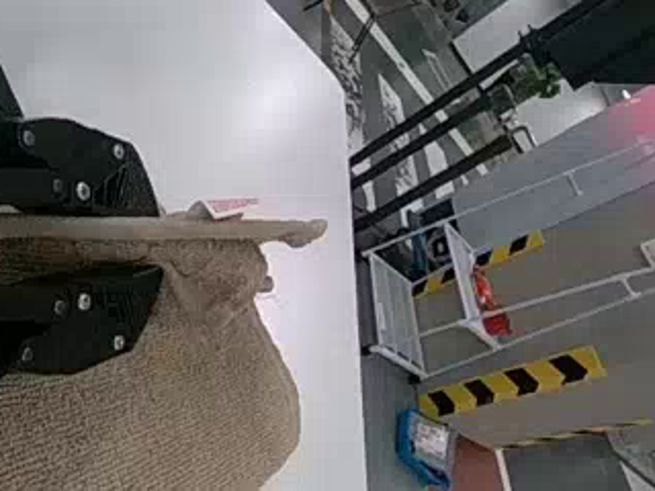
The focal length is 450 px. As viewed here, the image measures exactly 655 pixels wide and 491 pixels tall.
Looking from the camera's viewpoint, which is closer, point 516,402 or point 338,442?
point 338,442

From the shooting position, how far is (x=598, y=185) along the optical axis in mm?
2081

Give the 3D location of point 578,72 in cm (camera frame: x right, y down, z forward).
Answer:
(96.6, -66.9, 173.4)

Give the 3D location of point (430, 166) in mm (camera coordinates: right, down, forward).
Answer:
(993, -763, 4330)

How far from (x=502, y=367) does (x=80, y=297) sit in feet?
6.756

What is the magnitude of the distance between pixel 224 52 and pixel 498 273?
2.011 m

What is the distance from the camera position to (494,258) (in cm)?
227.4

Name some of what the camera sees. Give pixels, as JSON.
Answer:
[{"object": "towel", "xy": [148, 399]}]

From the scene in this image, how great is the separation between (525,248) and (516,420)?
2.719ft

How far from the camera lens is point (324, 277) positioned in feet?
1.449

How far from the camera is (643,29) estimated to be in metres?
1.596

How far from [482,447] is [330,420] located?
2576 mm

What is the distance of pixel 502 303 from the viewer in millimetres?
2120

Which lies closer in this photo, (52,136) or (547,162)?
(52,136)

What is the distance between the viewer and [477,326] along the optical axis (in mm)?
1791

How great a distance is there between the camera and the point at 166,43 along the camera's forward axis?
0.412 metres

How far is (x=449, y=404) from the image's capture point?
2074 millimetres
